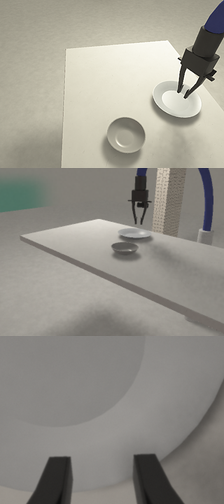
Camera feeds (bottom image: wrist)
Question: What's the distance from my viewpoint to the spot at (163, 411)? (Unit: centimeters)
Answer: 17.3 cm

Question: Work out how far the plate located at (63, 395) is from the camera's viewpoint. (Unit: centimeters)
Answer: 17.5 cm

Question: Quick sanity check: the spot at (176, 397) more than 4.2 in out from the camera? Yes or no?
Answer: yes

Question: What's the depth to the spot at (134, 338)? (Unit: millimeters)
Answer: 161 mm

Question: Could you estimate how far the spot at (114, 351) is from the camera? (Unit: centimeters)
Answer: 16.4 cm

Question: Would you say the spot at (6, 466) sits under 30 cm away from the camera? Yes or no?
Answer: yes

